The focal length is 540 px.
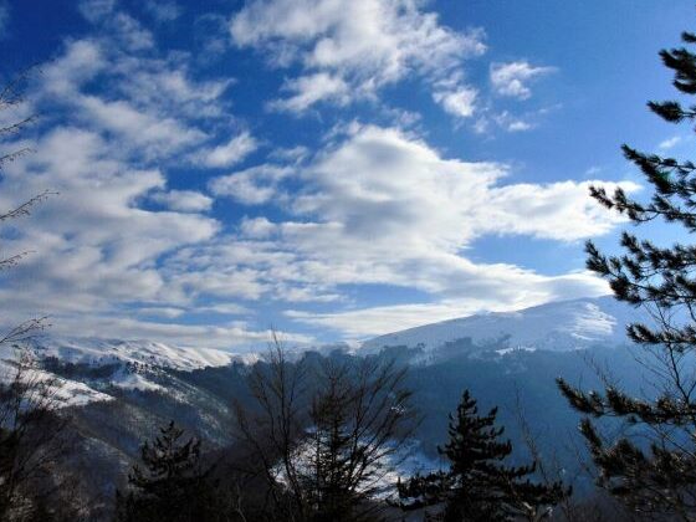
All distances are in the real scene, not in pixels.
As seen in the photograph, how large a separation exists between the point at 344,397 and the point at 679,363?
5614mm

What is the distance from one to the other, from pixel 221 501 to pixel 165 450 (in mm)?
6206

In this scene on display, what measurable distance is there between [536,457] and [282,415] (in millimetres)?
4214

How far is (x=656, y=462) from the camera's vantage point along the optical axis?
1012 cm

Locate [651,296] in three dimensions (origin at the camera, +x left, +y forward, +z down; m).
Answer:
(-5.74, 10.61, 0.67)

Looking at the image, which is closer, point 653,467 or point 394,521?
point 653,467

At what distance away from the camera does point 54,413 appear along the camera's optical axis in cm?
1614

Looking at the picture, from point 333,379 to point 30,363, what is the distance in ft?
26.2

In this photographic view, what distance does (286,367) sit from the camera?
10.9 meters

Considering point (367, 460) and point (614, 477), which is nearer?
point (367, 460)

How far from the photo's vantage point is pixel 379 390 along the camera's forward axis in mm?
8768

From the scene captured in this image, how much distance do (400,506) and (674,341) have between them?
13.0 metres

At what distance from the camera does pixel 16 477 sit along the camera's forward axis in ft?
49.6

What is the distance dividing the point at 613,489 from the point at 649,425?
1445 mm

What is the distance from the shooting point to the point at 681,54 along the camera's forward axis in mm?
11260

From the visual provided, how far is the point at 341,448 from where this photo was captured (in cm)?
1003

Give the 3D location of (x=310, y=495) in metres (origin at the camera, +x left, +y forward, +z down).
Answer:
(0.67, 9.31, 4.06)

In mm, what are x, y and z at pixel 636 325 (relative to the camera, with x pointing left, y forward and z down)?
(-5602, 10871, 1246)

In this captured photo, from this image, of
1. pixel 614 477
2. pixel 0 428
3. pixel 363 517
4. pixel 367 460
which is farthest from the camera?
pixel 0 428

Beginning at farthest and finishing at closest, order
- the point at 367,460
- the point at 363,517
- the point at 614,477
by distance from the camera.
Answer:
the point at 363,517, the point at 614,477, the point at 367,460

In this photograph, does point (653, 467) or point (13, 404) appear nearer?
point (653, 467)

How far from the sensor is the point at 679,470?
9.74 meters

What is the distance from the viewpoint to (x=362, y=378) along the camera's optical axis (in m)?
9.16
